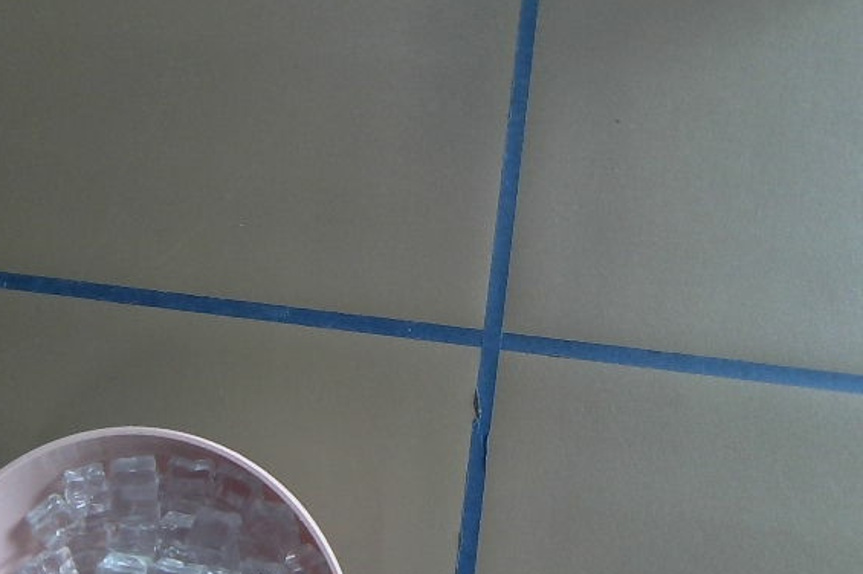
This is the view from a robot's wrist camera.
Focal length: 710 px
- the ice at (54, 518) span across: 24 mm
